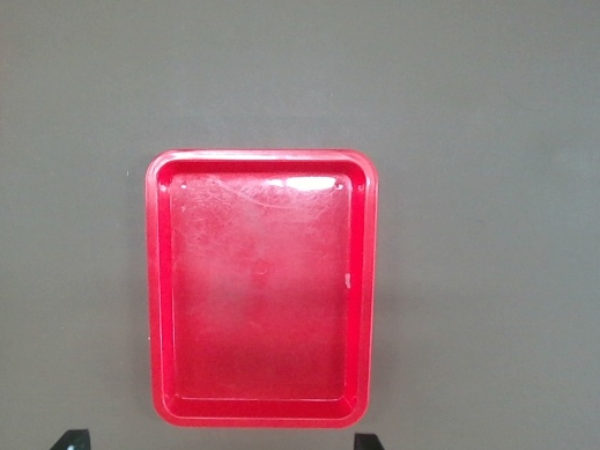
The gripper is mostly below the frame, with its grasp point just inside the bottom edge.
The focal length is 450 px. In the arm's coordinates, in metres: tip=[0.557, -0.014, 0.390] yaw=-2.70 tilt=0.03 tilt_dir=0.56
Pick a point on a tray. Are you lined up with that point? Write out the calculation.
Tray: at (261, 236)
Where the gripper would land: (253, 289)
Offset right in the picture: about 0.011 m
Offset up in the picture: about 0.066 m
Picture right, in the arm's axes = (cos(yaw), sin(yaw)) = (cos(-2.70), sin(-2.70)) = (-0.904, -0.427)
Picture up, in the arm's axes = (-sin(yaw), cos(yaw)) = (0.427, -0.904)
Move = offset right * picture right + offset up * picture up = 0.011 * (-0.904, -0.427) + 0.066 * (0.427, -0.904) = (0.018, -0.064) m
New position = tip + move = (0.557, -0.014) + (0.018, -0.064) = (0.575, -0.078) m
Length of the move = sqrt(0.018^2 + (-0.064)^2) = 0.066 m
Lined up (within 0.02 m)? 0.066 >= 0.02, so no
